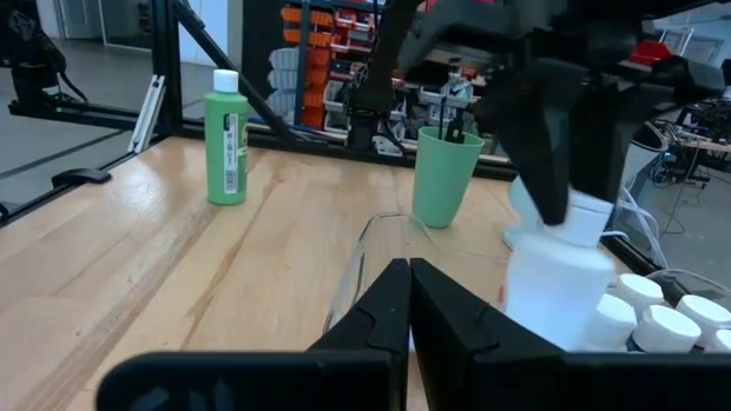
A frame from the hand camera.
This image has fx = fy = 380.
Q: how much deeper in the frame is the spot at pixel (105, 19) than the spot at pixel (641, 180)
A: 1.98 meters farther.
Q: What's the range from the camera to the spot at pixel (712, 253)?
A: It's roughly 2.52 meters from the lens.
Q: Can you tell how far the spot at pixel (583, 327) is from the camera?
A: The camera is 0.19 meters from the spot at pixel (583, 327).
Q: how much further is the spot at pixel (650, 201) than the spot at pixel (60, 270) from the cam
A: Estimated 2.88 meters.
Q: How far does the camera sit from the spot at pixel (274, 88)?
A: The camera is 2.60 meters from the spot at pixel (274, 88).
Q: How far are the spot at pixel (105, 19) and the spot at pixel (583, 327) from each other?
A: Just about 6.03 meters.
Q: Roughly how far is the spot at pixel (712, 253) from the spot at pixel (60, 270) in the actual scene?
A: I get 3.42 meters.
